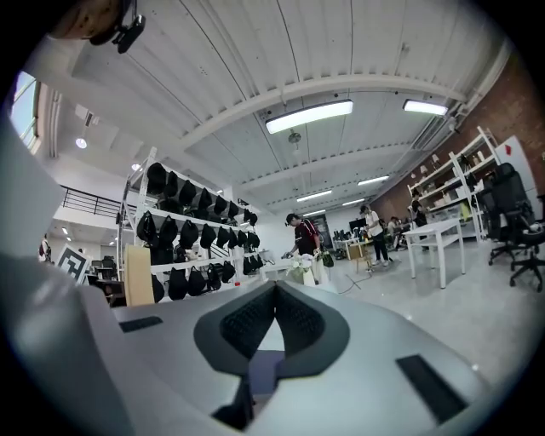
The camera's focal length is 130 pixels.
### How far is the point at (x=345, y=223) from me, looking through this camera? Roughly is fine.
Close to 480 centimetres.

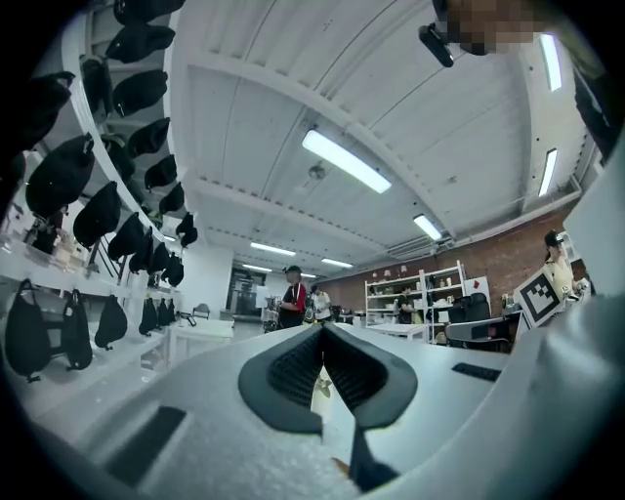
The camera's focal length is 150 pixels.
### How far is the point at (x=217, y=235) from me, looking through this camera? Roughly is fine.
Close to 378 centimetres.

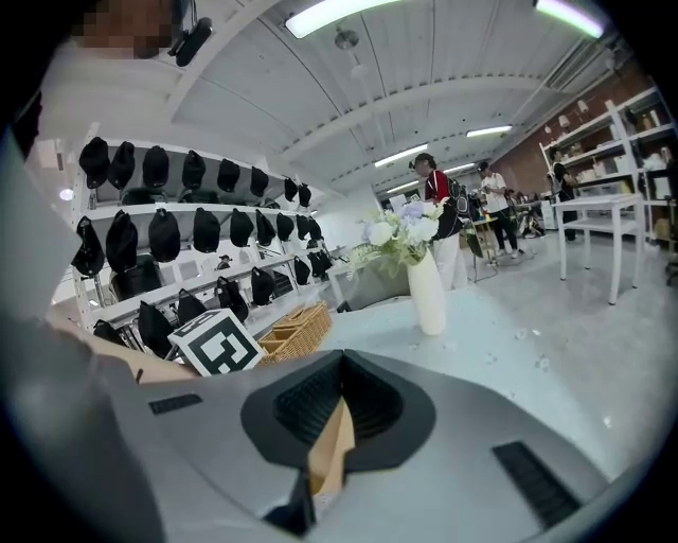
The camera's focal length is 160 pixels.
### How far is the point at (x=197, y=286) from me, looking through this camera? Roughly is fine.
Close to 64 centimetres.

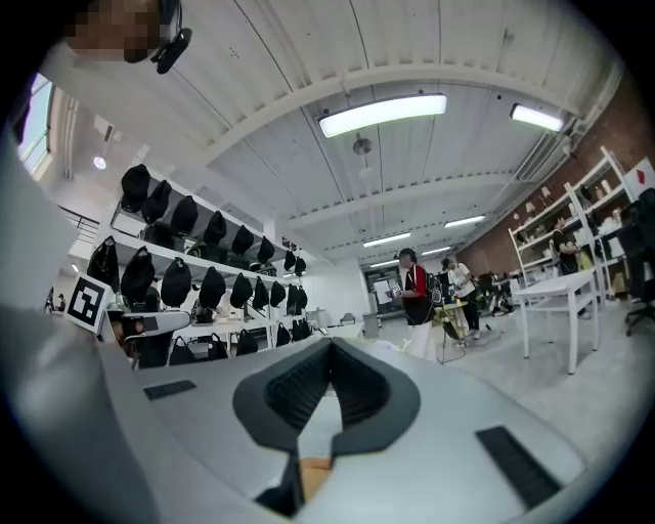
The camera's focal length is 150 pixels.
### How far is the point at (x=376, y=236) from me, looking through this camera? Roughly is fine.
Close to 433 centimetres.

